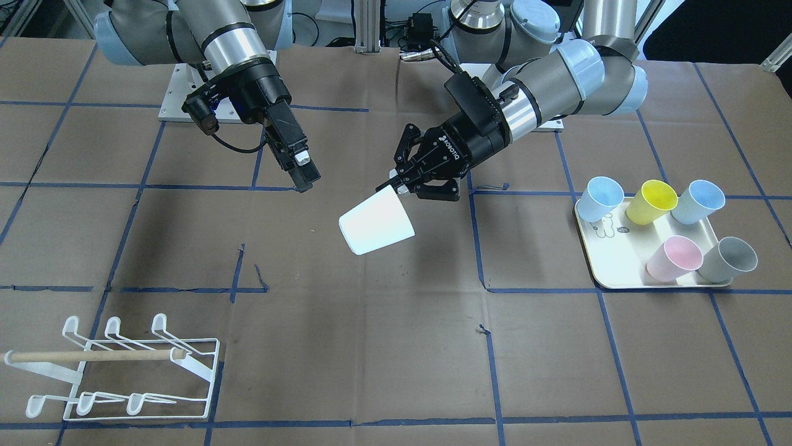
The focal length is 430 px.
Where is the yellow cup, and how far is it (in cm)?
(653, 199), 94.1 cm
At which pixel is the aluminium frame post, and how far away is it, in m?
(368, 13), 1.094 m
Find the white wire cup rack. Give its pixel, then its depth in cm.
(93, 371), 74.9 cm
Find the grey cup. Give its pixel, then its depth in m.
(731, 256), 0.883 m
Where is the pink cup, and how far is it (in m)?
(678, 255), 0.881 m
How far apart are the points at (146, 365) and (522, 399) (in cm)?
67.1
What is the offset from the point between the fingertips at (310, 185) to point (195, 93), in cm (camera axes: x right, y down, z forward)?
-12.8, -10.6, -6.9
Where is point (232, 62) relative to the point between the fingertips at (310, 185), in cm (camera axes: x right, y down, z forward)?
-8.6, -15.0, -5.6
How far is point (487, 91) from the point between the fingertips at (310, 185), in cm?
26.7
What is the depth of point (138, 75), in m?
1.113
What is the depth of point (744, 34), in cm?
194.2
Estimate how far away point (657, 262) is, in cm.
86.2
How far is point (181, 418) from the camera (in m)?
0.718
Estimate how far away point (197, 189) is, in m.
0.950
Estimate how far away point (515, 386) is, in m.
0.773
